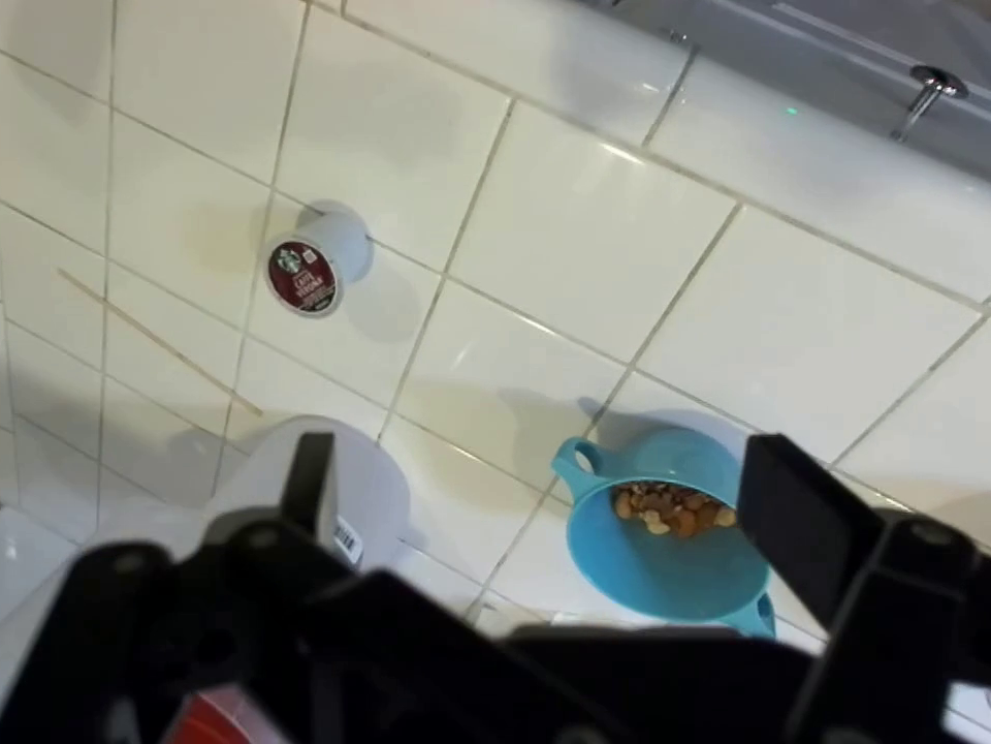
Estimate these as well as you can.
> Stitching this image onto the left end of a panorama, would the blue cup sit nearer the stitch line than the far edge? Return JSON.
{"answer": "yes"}
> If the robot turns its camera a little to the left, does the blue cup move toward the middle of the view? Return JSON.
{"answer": "no"}
